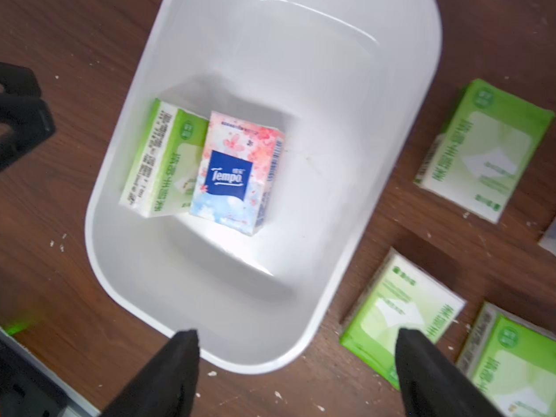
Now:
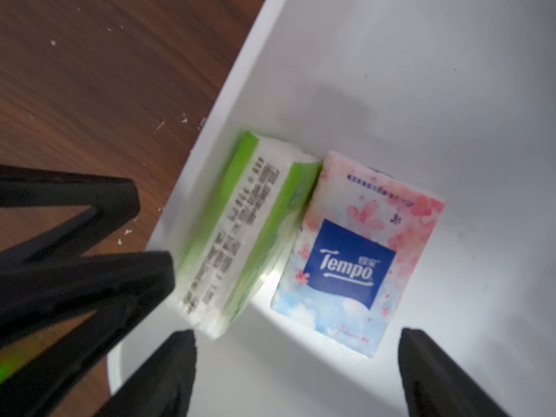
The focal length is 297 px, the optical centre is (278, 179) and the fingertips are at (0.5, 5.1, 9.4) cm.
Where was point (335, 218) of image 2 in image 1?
[217, 148]
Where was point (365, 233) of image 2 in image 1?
[234, 154]
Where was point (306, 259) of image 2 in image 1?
[205, 177]
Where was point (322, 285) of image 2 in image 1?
[215, 190]
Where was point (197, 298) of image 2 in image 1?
[135, 195]
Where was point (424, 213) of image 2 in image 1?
[265, 137]
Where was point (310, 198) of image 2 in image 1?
[204, 140]
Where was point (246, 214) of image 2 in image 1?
[157, 142]
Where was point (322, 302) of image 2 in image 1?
[216, 201]
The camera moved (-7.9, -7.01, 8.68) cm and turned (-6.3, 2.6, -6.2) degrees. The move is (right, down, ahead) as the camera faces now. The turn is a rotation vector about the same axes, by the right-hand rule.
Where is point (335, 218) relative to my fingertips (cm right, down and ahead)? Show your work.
Same point in image 1: (217, 148)
Lens distortion: small
With the camera's turn undone = (217, 148) rotated by (6.3, -2.6, 6.2) degrees = (207, 107)
Disparity in x = 207 - 335 = -128 px
Pixels from centre = 207 - 278 = -71 px
Depth = (focal length · move right - pixels from centre · move ahead) / disparity = (297 · (-7.9) - (-71) · 8.68) / (-128) = (-2346.3 - (-616.28)) / (-128) = -1730.02 / (-128) = 13.5 cm
Right of the camera ≈ 2.5 cm
Down from the camera ≈ 1.6 cm
From the fingertips = (right, down, depth) - fingertips = (2.5, 1.6, 13.5) - (0.5, 5.1, 9.4) = (2.0, -3.5, 4.1) cm
Between the fingers? no
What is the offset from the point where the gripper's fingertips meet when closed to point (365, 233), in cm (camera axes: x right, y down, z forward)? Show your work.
Same point in image 1: (234, 154)
Lens distortion: small
With the camera's turn undone = (234, 154) rotated by (6.3, -2.6, 6.2) degrees = (224, 115)
Disparity in x = 224 - 365 = -141 px
Pixels from centre = 224 - 278 = -54 px
Depth = (focal length · move right - pixels from centre · move ahead) / disparity = (297 · (-7.9) - (-54) · 8.68) / (-141) = (-2346.3 - (-468.72)) / (-141) = -1877.58 / (-141) = 13.3 cm
Right of the camera ≈ 3.8 cm
Down from the camera ≈ 2.2 cm
From the fingertips = (right, down, depth) - fingertips = (3.8, 2.2, 13.3) - (0.5, 5.1, 9.4) = (3.3, -2.9, 3.9) cm
Between the fingers? no
